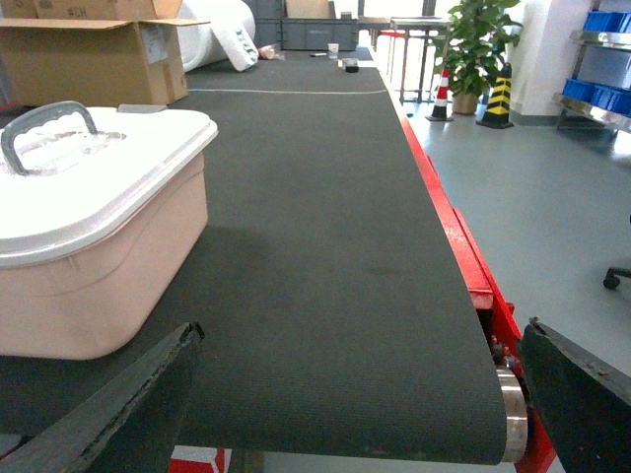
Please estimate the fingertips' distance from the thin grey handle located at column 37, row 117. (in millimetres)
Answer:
402 millimetres
